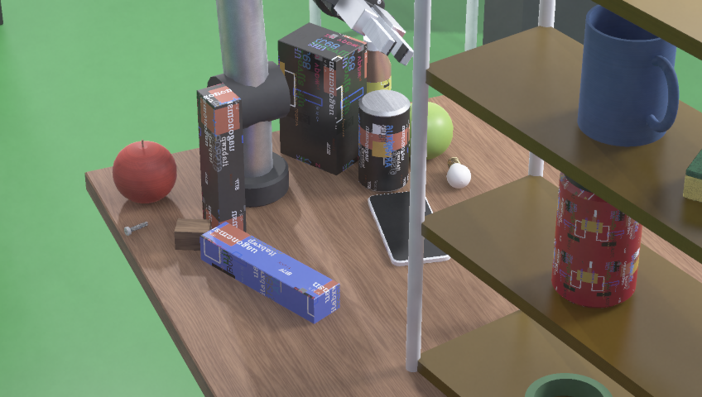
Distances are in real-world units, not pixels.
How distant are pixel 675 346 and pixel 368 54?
31.62 inches

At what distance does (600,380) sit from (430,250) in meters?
0.318

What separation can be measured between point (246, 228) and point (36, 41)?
2.226 metres

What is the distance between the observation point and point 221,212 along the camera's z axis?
2170 millimetres

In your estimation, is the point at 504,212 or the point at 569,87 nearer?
the point at 569,87

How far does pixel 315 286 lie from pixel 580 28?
1781 mm

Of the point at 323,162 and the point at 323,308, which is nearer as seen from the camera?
the point at 323,308

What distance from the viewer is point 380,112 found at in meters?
2.220

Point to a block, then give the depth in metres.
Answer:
[190,233], 2.159 metres

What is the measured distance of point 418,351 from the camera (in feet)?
6.421

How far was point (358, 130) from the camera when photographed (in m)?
2.263

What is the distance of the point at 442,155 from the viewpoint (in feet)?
7.764

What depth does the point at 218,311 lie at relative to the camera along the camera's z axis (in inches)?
81.34

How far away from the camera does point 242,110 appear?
2177 mm

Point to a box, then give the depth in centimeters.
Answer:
(270, 272), 207.0 centimeters

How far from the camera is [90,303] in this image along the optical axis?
3378 millimetres

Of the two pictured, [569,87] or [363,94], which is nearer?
[569,87]

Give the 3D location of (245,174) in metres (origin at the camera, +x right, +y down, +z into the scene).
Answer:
(-0.136, -0.030, 2.250)

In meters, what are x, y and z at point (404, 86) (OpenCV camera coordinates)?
(0.125, -0.264, 4.108)
